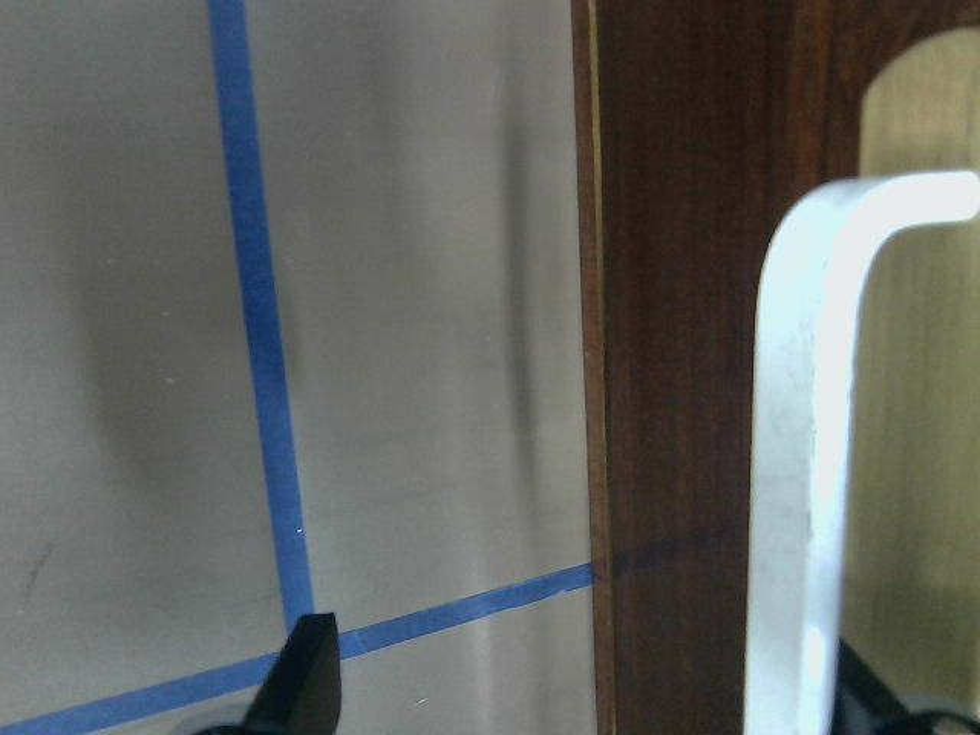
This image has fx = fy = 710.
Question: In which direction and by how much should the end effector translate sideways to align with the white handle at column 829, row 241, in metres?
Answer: 0.045 right

